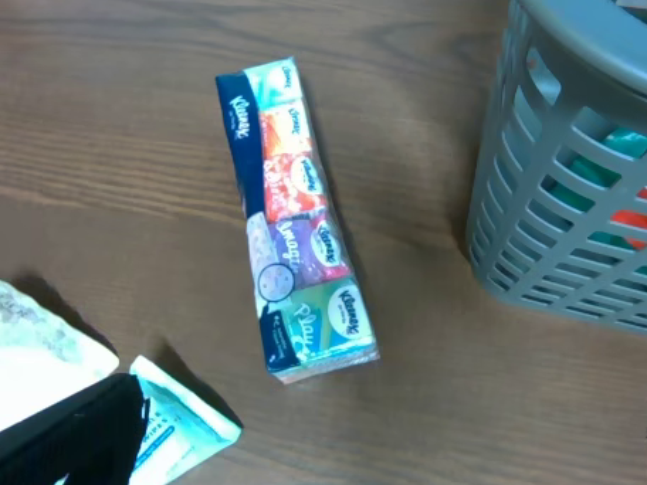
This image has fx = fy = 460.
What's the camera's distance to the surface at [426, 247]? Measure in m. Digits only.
0.389
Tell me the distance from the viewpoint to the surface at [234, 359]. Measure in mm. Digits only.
357
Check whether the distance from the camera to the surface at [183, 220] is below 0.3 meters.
no
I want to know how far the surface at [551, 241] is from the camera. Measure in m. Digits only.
0.243
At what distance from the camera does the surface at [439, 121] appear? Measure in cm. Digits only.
44.7
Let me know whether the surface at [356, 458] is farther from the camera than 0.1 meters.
yes
